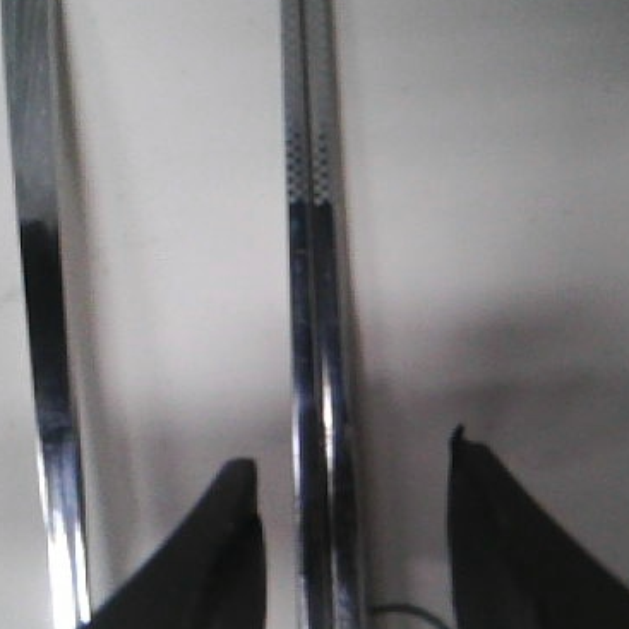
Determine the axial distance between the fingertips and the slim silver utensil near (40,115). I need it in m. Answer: About 0.047 meters, forward only.
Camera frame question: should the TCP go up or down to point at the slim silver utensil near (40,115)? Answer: It's up.
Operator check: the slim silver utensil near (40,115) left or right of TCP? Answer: left
